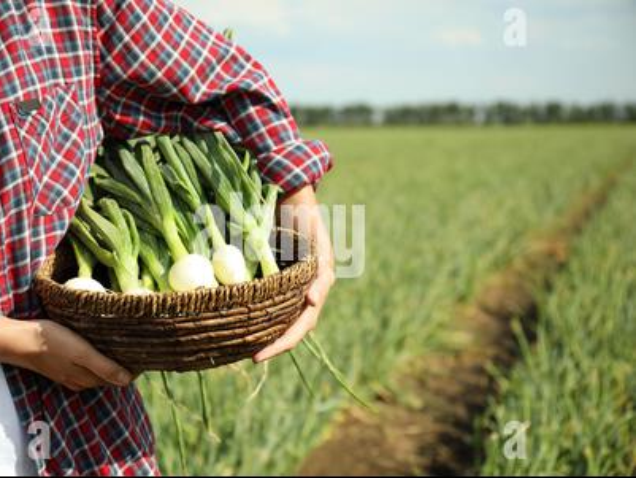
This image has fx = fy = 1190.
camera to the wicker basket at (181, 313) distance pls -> 131.8 cm.
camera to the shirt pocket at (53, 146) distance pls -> 143.0 cm.
